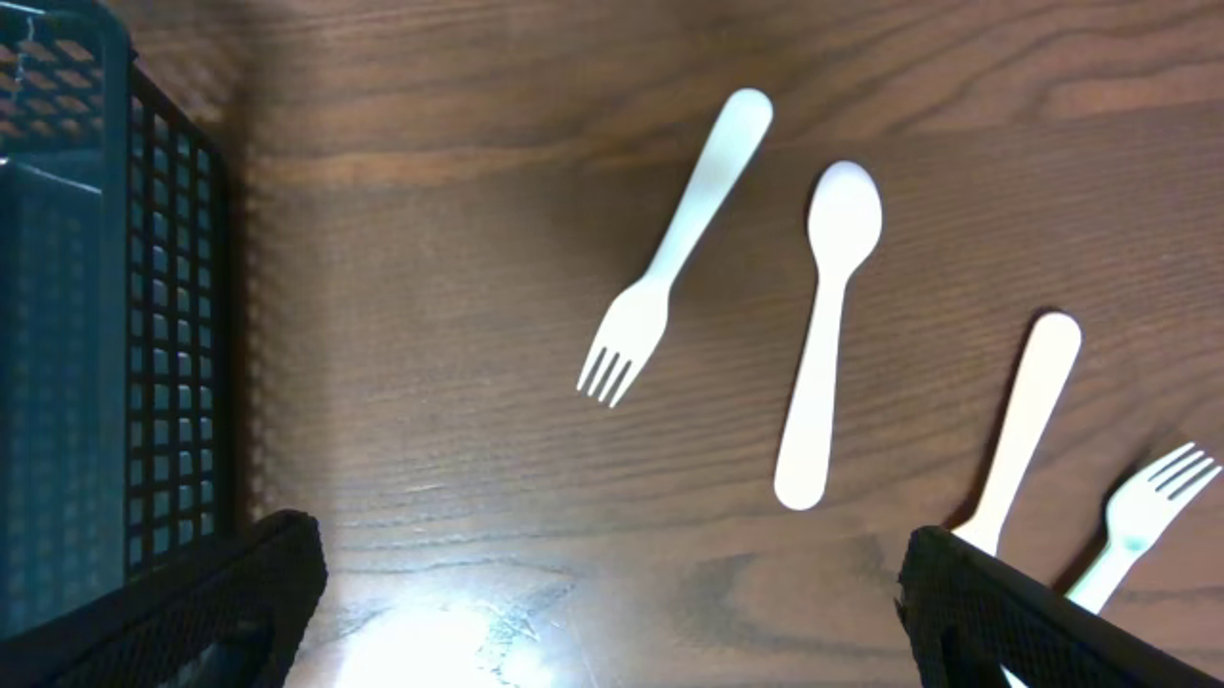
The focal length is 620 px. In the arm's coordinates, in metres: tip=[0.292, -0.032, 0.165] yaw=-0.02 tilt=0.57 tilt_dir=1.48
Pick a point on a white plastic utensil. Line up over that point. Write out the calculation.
White plastic utensil: pixel (1056, 337)
Where the gripper would land: (588, 478)
Offset right in the picture ≈ 0.214 m
Offset up in the picture ≈ 0.064 m
Picture right, in the arm's axes = (cos(yaw), sin(yaw)) = (cos(-0.02), sin(-0.02)) = (1.000, -0.020)
Picture up, in the arm's axes = (-sin(yaw), cos(yaw)) = (0.020, 1.000)
Move = offset right × picture right + offset up × picture up = 0.214 × (1.000, -0.020) + 0.064 × (0.020, 1.000) = (0.215, 0.060) m
Goal = tip + move = (0.292, -0.032) + (0.215, 0.060) = (0.507, 0.028) m
Length of the move = √(0.215² + 0.060²) = 0.223 m
Already lined up (within 0.02 m)? 0.223 ≥ 0.02, so no
